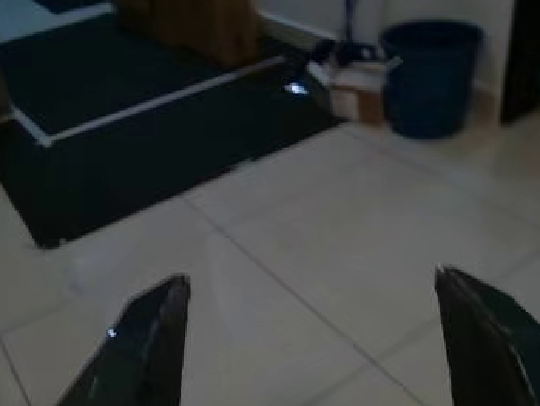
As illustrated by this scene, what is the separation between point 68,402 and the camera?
0.079 m

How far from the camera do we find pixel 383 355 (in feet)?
3.660

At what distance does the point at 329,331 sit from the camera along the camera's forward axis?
117.6 centimetres

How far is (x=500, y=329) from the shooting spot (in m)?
0.086

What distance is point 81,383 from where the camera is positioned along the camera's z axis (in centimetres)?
8.2

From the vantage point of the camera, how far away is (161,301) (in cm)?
10.0
